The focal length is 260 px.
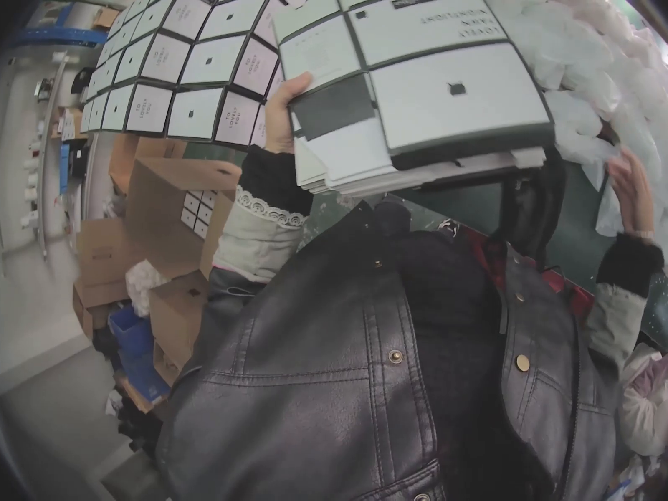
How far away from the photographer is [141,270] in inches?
60.26

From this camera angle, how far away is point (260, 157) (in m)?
0.255

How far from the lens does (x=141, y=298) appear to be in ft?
5.115

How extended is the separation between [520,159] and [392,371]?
192mm

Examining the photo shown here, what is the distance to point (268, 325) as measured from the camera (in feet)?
0.622

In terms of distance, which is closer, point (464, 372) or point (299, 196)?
point (464, 372)

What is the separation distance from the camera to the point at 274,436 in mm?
121

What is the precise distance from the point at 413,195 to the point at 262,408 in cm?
49.9

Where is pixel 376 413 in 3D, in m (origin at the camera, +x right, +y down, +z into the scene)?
(0.025, 0.100, 0.133)

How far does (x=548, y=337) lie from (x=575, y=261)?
44.6 centimetres

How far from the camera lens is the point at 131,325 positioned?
66.52 inches

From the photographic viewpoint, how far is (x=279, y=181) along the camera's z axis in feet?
0.858

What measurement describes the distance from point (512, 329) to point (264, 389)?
19.5cm

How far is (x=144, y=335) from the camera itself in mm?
1661

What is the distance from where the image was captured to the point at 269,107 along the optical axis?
23.0 cm

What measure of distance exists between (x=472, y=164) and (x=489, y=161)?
0.058 feet

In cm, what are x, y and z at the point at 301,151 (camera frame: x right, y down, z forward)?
(-3.2, -9.6, 23.5)

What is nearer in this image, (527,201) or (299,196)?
(299,196)

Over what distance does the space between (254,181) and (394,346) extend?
211 mm

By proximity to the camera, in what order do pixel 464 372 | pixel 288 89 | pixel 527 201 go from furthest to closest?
pixel 527 201 → pixel 288 89 → pixel 464 372

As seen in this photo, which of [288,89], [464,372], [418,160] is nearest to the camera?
[464,372]

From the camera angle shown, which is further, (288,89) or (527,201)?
(527,201)

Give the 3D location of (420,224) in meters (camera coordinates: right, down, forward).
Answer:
(0.392, -0.119, 1.116)
